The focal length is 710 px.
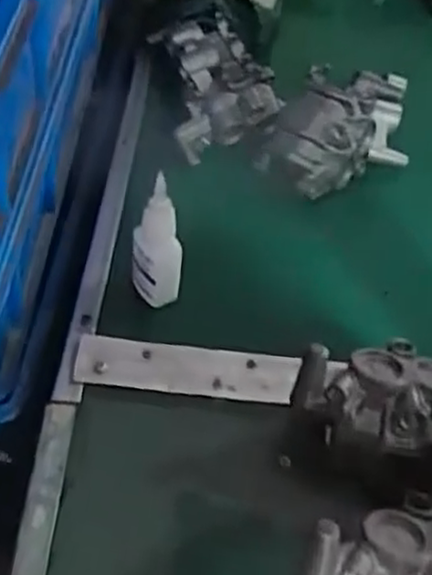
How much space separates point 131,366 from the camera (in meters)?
0.449

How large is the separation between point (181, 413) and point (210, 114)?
0.889 feet

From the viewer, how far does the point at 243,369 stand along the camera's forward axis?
1.519 ft

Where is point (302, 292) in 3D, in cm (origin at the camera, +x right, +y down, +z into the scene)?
(7.0, 0.4, 58.4)

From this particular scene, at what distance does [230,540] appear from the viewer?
40.1 cm

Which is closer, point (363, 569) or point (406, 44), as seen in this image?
point (363, 569)

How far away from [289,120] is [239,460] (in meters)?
0.292

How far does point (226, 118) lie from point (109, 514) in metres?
0.334

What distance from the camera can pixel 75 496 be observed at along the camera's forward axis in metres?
0.398

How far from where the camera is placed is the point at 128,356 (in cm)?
45.4

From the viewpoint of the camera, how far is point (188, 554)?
1.295ft

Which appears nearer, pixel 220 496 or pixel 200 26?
pixel 220 496

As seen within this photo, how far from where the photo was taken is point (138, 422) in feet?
1.403

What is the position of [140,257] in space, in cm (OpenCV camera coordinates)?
(-5.0, -2.0, 46.3)

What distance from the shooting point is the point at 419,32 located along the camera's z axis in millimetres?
858

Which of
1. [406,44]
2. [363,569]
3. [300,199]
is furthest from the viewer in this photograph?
[406,44]

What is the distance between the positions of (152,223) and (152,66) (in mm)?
314

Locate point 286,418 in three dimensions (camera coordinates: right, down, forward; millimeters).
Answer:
(42, 80, 446)

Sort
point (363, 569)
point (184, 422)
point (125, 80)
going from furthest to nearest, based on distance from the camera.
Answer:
point (125, 80), point (184, 422), point (363, 569)

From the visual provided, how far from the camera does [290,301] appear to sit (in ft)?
1.922

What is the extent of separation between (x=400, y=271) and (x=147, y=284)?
220 mm

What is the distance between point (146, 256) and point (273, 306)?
0.172 metres
